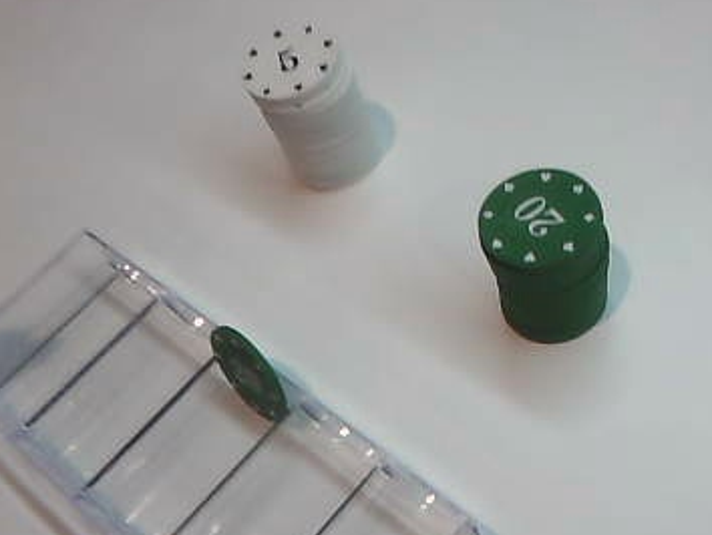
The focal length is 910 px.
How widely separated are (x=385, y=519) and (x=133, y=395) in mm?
116

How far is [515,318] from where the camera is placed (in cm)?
31.2

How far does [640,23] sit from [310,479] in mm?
235

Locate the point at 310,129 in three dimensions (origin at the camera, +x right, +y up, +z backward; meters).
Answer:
(-0.017, 0.052, -0.357)

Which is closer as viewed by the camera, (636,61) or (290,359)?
(290,359)

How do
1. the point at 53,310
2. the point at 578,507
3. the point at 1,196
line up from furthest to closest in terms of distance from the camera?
1. the point at 1,196
2. the point at 53,310
3. the point at 578,507

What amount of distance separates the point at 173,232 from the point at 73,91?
0.379ft

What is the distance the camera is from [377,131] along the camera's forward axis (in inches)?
15.63

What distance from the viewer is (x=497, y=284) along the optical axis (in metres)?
0.306

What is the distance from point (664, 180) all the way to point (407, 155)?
0.349ft

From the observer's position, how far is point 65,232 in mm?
418

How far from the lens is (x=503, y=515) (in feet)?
0.935

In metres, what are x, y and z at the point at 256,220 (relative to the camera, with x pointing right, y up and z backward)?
(-0.041, 0.019, -0.390)

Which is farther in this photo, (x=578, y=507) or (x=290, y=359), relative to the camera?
(x=290, y=359)

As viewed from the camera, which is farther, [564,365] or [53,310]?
[53,310]

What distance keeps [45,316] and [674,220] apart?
0.254 meters

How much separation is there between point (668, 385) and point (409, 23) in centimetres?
21.8

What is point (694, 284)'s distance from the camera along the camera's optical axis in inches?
12.20

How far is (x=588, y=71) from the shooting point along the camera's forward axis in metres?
0.380

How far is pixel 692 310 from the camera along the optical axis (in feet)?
0.999

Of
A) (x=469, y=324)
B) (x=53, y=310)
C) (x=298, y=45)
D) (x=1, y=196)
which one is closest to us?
(x=469, y=324)

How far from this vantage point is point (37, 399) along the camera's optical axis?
1.217 feet

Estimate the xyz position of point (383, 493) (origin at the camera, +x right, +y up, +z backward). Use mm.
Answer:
(9, -76, -303)
